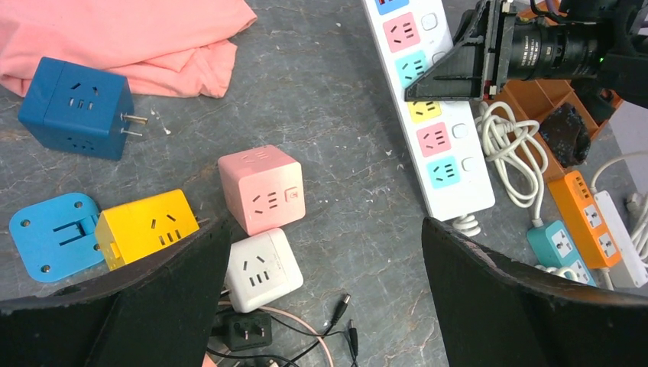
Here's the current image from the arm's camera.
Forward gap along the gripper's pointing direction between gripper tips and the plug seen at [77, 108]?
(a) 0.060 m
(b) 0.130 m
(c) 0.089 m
(b) 0.130 m
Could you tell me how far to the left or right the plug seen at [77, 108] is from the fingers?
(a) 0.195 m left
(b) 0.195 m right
(a) 0.195 m left
